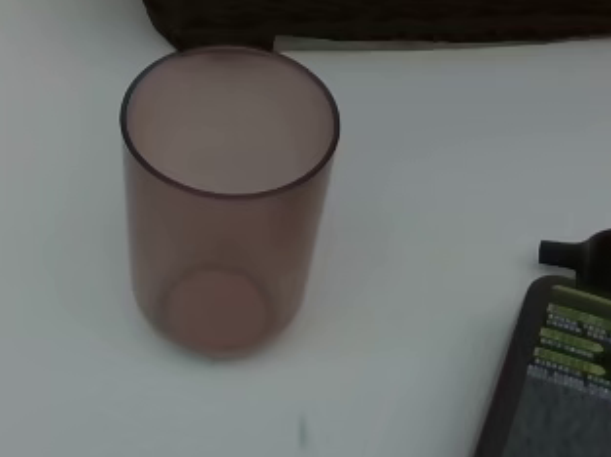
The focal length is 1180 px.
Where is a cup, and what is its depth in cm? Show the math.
Pixel: (229, 125)
Edge pixels: (230, 47), (230, 356)
Apparent size = 356 - 47 = 309 px
True size ≈ 11.0 cm
Depth = focal length · true size / apparent size = 1180 · 11.0 / 309 = 42.0 cm
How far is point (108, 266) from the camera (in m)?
0.459
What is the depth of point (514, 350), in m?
0.408
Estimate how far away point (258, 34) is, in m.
0.520
